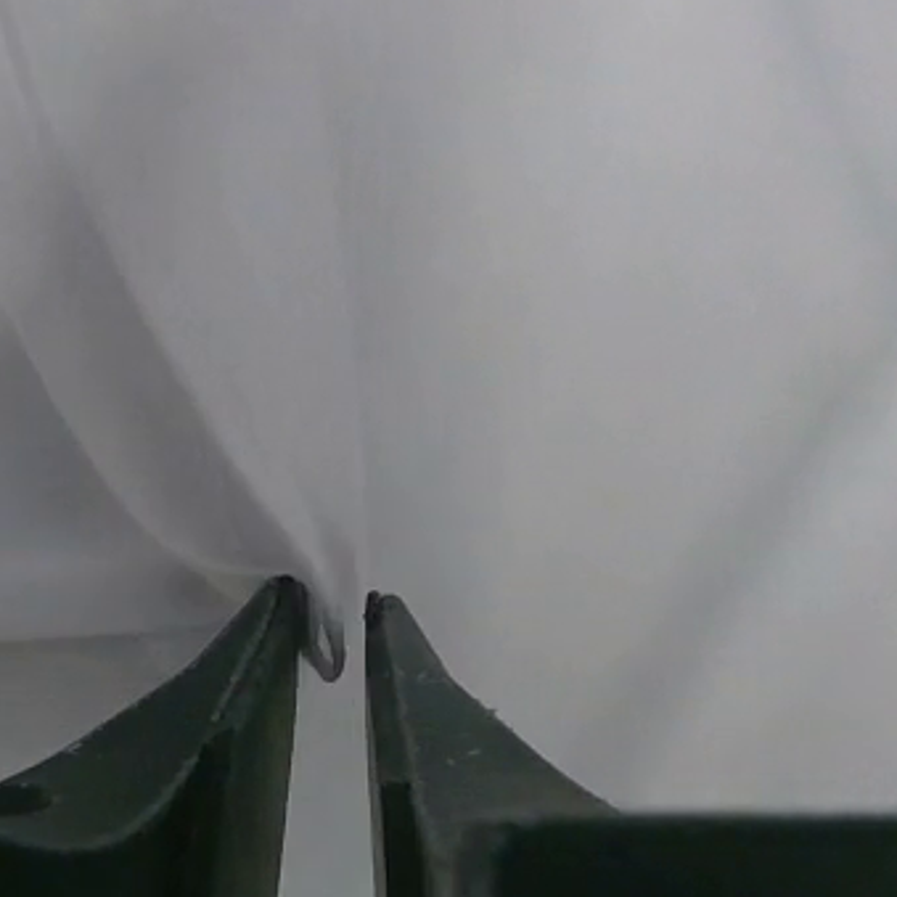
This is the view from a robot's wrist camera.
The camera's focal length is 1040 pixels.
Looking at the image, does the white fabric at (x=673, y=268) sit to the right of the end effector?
yes

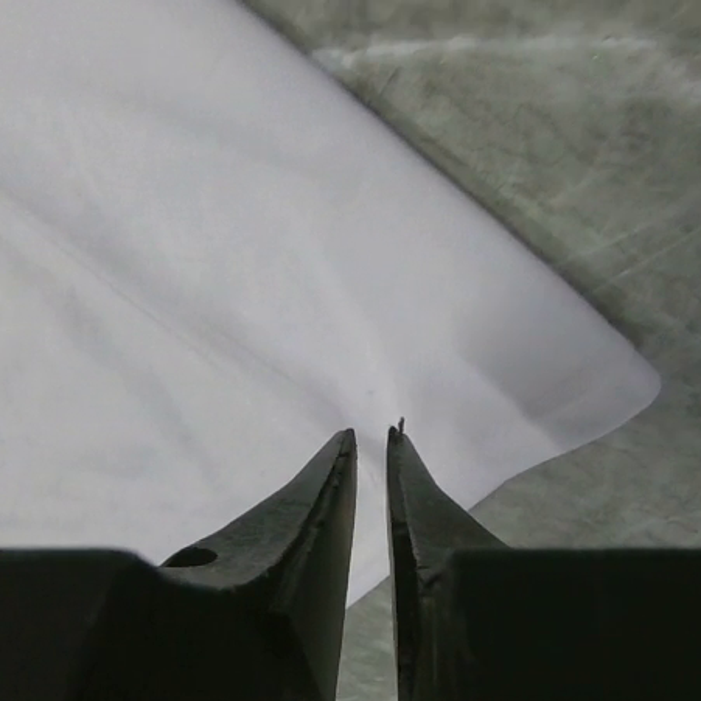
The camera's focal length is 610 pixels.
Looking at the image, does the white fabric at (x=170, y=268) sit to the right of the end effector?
no

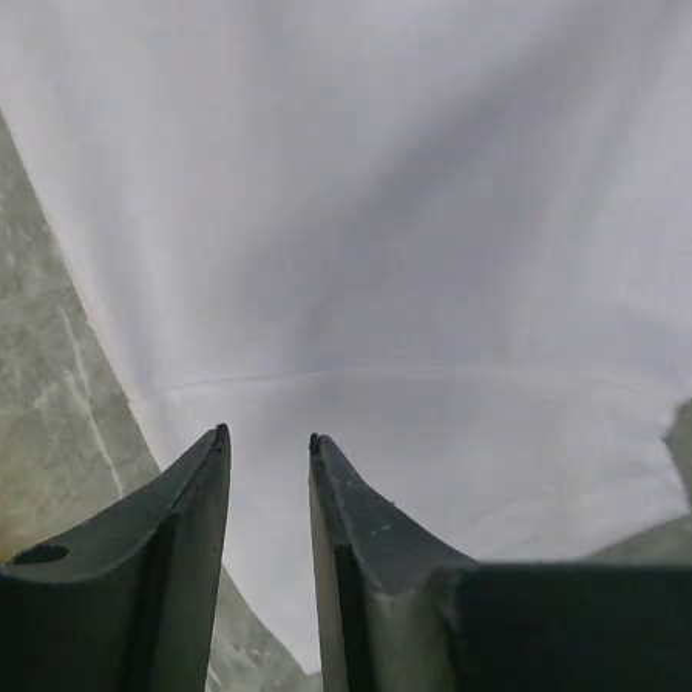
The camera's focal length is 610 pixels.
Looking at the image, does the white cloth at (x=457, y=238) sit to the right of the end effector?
yes

